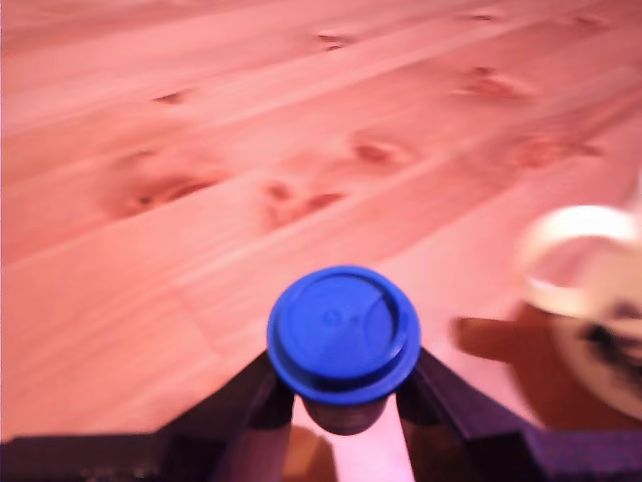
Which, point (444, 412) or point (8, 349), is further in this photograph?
point (8, 349)

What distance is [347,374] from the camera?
0.309 feet

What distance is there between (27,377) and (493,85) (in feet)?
1.127

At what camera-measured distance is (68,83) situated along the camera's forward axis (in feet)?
0.976

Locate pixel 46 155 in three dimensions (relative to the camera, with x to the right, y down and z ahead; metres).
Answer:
(-0.153, -0.050, 0.251)

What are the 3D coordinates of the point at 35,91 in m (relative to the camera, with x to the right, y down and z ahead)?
(-0.183, -0.097, 0.288)

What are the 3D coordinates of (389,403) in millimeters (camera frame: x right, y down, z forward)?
(26, 62, 178)

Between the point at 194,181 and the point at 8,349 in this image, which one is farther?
the point at 194,181

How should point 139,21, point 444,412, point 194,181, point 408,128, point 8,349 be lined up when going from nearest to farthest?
point 444,412 < point 8,349 < point 194,181 < point 408,128 < point 139,21

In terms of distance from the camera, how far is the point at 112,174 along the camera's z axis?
0.247 meters

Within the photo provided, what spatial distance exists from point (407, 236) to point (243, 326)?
98 mm

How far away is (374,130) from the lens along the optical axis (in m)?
0.296

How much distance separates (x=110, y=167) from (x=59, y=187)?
0.090ft

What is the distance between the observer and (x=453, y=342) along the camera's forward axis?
198 millimetres

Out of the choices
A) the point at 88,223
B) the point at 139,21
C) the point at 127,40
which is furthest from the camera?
the point at 139,21

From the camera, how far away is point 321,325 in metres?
0.103

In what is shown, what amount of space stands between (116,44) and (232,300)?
24.6cm

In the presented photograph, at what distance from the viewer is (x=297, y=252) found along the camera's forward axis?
0.223m

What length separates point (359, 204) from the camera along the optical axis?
0.250 metres

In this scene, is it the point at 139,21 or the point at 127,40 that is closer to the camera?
the point at 127,40

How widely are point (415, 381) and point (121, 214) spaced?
18.4 centimetres

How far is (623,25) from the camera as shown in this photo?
17.79 inches

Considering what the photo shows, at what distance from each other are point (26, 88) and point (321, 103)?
189 mm
